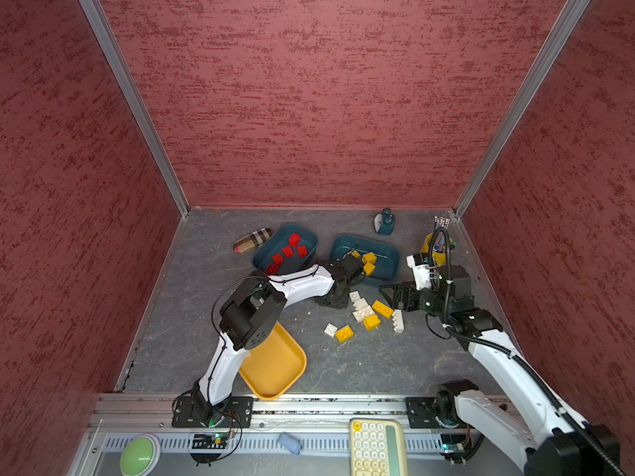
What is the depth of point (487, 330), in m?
0.555
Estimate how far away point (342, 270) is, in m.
0.776
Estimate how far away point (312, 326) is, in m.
0.912
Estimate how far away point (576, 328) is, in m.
0.735
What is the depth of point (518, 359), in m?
0.496
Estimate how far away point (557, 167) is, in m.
0.797
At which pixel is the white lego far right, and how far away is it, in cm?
(397, 318), 90.5 cm
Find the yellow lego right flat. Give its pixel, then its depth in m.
(388, 312), 0.941 m
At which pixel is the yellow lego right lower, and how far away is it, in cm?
(372, 322), 90.1 cm
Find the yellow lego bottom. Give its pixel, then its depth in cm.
(343, 334), 88.8 cm
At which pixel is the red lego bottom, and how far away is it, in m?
(294, 239), 1.110 m
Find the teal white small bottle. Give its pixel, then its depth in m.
(384, 221), 1.102 m
